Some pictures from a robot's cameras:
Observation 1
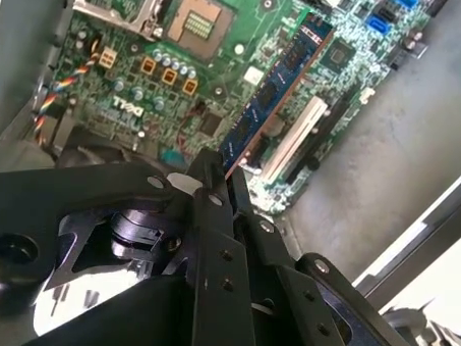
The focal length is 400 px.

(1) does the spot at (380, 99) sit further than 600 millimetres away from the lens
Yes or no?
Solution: No
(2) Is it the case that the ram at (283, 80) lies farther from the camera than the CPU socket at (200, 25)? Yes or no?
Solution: No
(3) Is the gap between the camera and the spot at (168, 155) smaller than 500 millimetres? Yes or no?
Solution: Yes
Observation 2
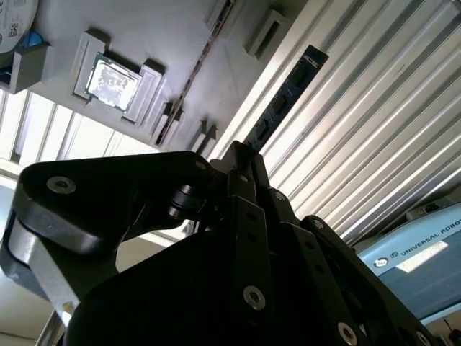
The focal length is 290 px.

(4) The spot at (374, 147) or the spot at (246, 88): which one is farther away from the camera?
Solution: the spot at (374, 147)
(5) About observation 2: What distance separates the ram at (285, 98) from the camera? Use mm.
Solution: The ram at (285, 98) sits about 136 millimetres away.
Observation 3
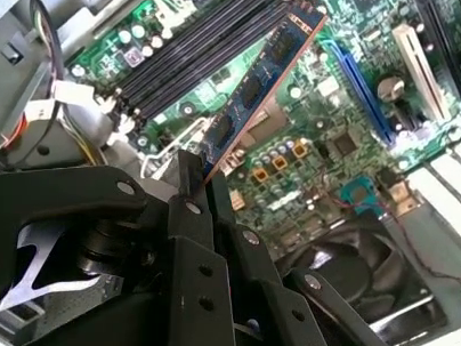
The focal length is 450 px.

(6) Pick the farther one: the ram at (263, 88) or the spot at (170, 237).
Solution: The ram at (263, 88) sits farther back.
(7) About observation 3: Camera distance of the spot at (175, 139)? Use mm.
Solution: I'd say 353 millimetres.
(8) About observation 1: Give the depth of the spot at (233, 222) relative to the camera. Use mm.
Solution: Maybe 118 millimetres.
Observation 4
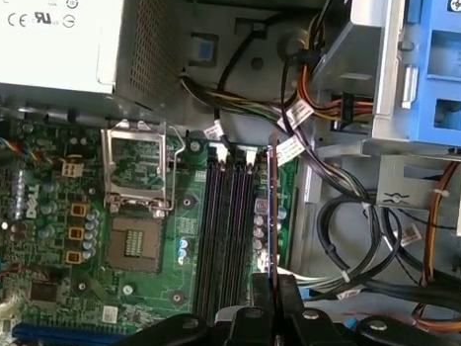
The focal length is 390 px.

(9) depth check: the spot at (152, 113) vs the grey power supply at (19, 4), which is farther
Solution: The more distant is the spot at (152, 113).
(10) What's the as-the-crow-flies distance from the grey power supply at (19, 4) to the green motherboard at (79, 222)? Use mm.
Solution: Best guess: 185 millimetres.
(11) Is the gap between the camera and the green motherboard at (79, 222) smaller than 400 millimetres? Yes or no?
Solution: Yes
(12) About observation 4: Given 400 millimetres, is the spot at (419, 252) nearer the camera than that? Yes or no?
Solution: Yes
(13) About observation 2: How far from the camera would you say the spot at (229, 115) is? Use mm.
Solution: Looks like 265 millimetres.
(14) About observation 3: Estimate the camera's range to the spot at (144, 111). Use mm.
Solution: It's roughly 334 millimetres from the lens.
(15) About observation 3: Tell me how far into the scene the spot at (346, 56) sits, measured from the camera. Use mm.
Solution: Somewhere near 336 millimetres.
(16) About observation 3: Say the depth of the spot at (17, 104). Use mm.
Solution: I'd estimate 220 millimetres.
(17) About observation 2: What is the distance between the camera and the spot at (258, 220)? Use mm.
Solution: I'd say 92 millimetres.
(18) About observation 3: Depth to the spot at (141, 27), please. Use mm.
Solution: Somewhere near 299 millimetres.
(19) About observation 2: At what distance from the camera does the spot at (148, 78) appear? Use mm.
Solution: Maybe 234 millimetres.
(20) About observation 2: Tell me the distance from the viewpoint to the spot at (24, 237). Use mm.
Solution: It's about 70 millimetres away.
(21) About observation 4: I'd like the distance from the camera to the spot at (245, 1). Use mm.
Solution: It's roughly 296 millimetres from the lens.
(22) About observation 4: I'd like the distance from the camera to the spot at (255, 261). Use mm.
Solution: 299 millimetres or so.
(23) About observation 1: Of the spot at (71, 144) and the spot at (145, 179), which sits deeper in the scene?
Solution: The spot at (71, 144) is the more distant one.
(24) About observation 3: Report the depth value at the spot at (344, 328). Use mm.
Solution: Around 105 millimetres.
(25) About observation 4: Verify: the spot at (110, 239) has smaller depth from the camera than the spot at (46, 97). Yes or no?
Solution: No
